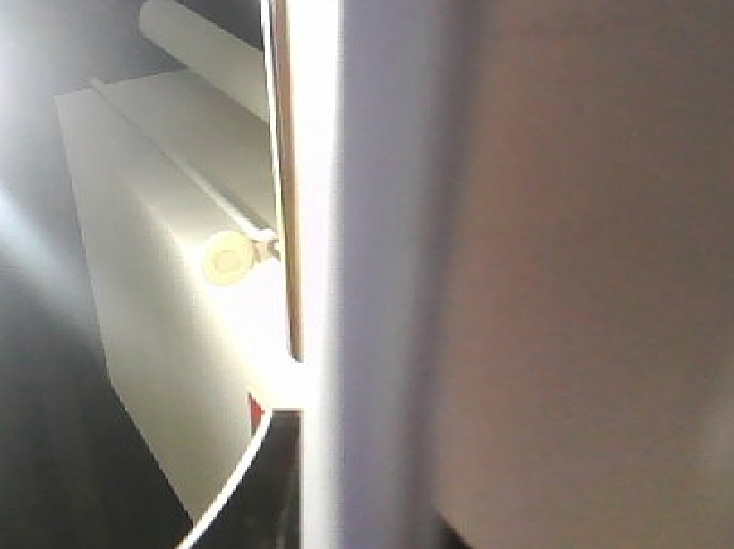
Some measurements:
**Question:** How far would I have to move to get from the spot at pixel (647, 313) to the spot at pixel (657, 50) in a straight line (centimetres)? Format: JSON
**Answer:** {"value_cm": 10.2}

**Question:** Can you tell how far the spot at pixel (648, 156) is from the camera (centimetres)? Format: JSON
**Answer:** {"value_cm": 30.2}

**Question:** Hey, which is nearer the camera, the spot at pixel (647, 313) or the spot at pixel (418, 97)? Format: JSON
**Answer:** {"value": "spot at pixel (418, 97)"}

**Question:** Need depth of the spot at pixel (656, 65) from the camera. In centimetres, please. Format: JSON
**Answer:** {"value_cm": 27.4}

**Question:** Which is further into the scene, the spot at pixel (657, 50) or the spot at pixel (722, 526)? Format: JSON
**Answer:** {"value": "spot at pixel (722, 526)"}

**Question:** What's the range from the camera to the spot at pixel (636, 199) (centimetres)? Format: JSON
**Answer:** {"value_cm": 30.9}

